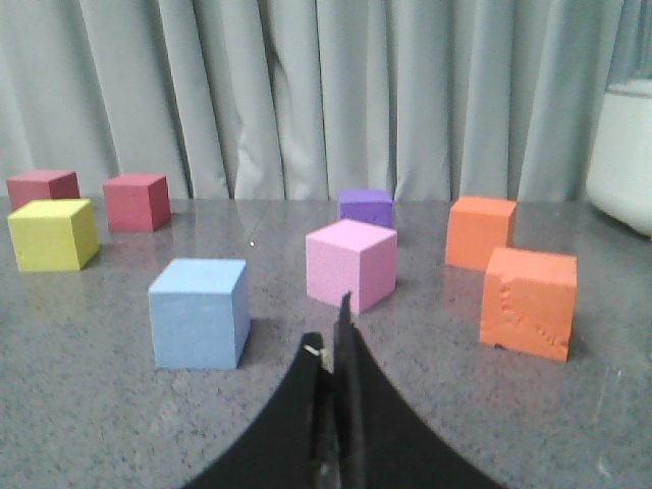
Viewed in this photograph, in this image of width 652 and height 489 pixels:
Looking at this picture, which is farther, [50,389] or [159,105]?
[159,105]

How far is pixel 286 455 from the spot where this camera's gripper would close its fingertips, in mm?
49

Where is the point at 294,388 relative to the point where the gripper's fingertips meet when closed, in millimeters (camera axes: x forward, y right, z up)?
(-29, -8, 5)

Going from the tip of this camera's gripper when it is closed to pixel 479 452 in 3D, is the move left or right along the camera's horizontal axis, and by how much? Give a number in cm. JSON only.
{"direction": "right", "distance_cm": 8.5}

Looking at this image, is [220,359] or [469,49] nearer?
[220,359]

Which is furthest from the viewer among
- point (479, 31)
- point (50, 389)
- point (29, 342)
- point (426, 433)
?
point (479, 31)

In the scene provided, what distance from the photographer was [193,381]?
0.350 m

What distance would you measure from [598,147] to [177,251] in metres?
0.552

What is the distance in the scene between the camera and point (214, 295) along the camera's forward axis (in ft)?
1.134

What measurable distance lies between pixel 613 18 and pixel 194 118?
59.5 centimetres

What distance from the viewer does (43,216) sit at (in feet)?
1.667

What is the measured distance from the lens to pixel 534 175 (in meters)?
0.753

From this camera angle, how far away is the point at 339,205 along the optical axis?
567 millimetres

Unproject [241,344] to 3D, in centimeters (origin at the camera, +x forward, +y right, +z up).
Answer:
(38.1, -6.1, -8.5)

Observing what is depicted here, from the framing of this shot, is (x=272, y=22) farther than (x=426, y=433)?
Yes

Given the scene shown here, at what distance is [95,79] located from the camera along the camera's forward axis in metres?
0.762

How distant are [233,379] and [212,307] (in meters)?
0.053

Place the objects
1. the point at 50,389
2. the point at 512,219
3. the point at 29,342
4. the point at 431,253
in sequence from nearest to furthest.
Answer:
the point at 50,389 < the point at 29,342 < the point at 512,219 < the point at 431,253

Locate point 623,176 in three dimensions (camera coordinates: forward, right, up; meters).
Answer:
(0.604, 0.359, 0.067)

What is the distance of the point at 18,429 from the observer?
0.306 m

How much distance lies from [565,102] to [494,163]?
0.124m

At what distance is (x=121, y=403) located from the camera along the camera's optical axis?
328mm

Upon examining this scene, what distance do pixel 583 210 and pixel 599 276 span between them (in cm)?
25.0

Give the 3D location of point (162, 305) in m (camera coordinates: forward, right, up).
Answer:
(0.348, -0.111, -0.050)

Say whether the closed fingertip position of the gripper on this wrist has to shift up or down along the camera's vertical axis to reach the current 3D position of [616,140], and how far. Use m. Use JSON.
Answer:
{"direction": "up", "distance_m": 0.145}

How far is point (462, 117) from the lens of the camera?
74.0 centimetres

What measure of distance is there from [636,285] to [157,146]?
64.7 centimetres
